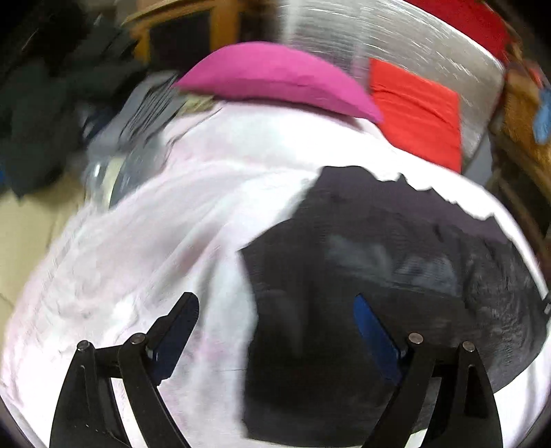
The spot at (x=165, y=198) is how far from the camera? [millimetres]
Maybe 279 mm.
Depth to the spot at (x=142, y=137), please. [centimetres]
Around 27.4 cm.
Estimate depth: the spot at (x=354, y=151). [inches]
Looks like 13.5 in.
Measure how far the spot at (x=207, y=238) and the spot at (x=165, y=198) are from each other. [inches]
It's about 4.8 in.
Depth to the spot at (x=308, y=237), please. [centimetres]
I'd estimate 18.9 cm.
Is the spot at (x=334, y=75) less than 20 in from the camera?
Yes.
